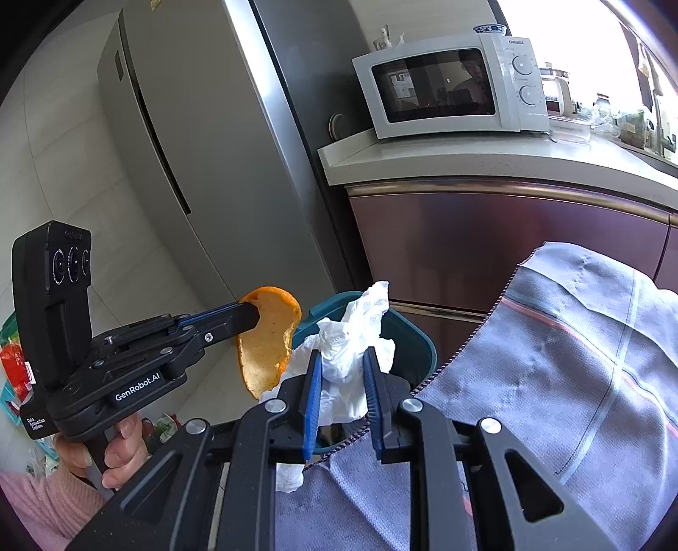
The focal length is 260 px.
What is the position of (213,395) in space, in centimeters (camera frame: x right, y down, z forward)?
(-73.9, 59.9, 131.0)

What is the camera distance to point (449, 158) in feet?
1.217

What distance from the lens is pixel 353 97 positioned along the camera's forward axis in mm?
594

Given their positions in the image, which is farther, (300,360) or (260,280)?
(260,280)

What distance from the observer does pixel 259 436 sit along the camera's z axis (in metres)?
0.063

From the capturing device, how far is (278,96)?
392mm

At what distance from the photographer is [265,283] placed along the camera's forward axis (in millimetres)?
778

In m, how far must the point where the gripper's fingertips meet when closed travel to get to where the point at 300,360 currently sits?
0.023

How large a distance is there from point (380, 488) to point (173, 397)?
160.5 cm

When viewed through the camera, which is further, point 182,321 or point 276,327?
point 276,327

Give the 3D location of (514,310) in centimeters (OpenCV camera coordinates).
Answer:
(15.1, 1.6, 19.0)

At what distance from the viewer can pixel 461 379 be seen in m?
0.170

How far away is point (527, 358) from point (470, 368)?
4.7cm

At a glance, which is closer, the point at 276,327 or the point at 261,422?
the point at 261,422

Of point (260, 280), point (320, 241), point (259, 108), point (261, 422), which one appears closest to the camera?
point (261, 422)

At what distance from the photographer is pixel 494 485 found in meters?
0.042

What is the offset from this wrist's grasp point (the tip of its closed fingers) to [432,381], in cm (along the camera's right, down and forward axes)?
(6.8, 3.0, 5.0)

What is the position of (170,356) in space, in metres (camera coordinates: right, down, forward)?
(-0.081, 0.031, 0.103)

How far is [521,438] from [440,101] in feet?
2.113

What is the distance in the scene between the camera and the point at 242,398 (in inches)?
49.17

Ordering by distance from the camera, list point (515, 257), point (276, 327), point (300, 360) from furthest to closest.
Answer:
point (515, 257) → point (276, 327) → point (300, 360)

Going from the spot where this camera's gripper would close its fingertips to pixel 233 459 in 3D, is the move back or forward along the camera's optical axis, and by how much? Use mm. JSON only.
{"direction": "back", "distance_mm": 77}

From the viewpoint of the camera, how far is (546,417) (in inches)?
4.66

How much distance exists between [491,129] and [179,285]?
145.8cm

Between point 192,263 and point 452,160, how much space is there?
1.071 metres

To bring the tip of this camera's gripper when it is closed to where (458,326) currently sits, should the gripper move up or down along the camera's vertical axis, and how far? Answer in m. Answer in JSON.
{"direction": "down", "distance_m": 0.046}

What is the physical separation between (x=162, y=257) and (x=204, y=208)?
25.22 inches
